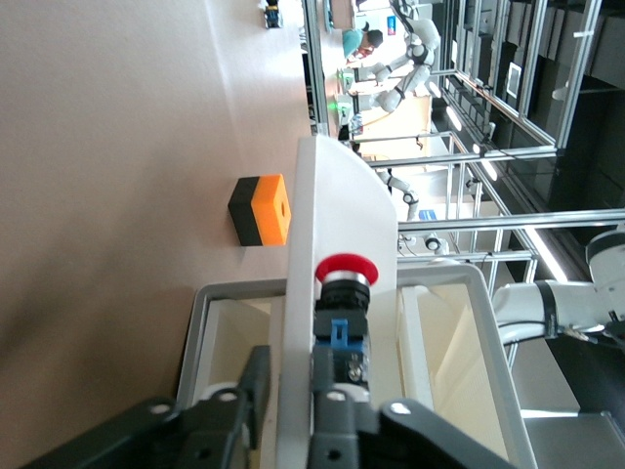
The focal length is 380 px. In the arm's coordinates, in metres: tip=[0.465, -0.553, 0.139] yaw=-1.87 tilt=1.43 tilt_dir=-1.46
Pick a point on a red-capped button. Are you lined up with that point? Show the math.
Red-capped button: at (353, 263)
Where the gripper would land, going straight down: (0, 384)
Error right in the image ≈ 0.035 m
Error up in the image ≈ 0.061 m
Image right, in the arm's axes = (cos(yaw), sin(yaw)) = (cos(-1.87), sin(-1.87)) = (-0.295, -0.956)
Image up, in the arm's axes = (-sin(yaw), cos(yaw)) = (0.956, -0.295)
Move = error right * image right + error up * image up = 0.035 * (-0.295, -0.956) + 0.061 * (0.956, -0.295) = (0.048, -0.051) m
Goal = tip + move = (0.465, -0.553) + (0.048, -0.051) = (0.513, -0.604) m
Distance to move = sqrt(0.048^2 + (-0.051)^2) = 0.070 m
Lined up (within 0.02 m)? 0.070 >= 0.02, so no
